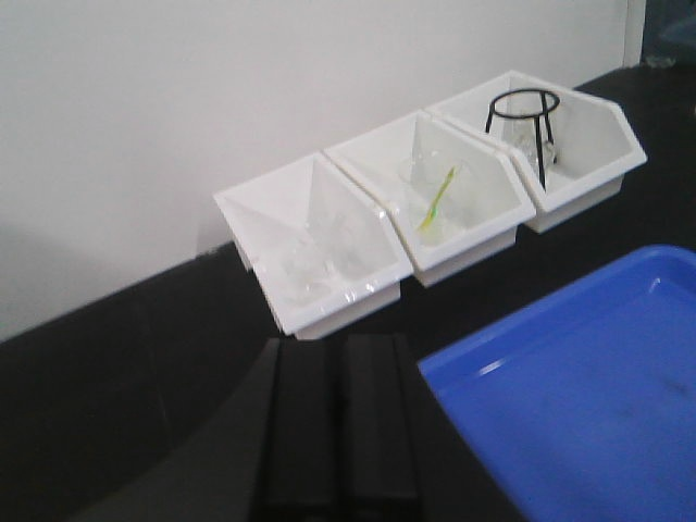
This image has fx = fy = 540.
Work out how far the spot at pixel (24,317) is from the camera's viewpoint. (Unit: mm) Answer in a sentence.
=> From the viewpoint of this photo, the spot at pixel (24,317) is 725 mm away.
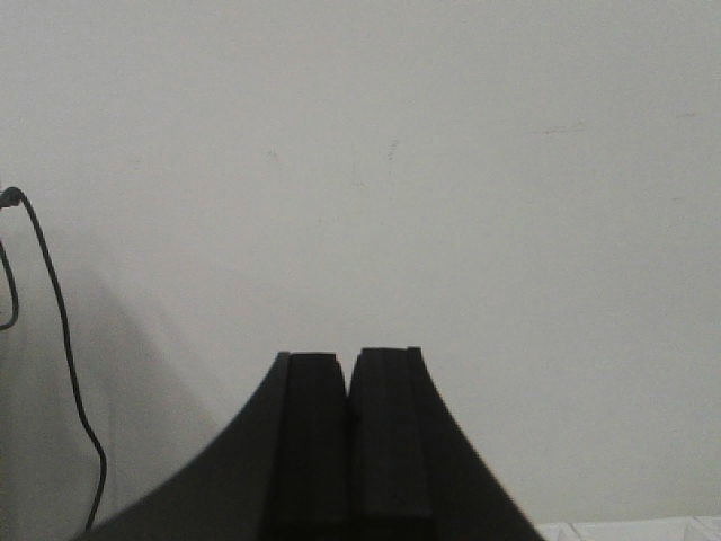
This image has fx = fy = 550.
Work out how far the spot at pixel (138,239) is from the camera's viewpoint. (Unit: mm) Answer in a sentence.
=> From the viewpoint of this photo, the spot at pixel (138,239) is 801 mm away.
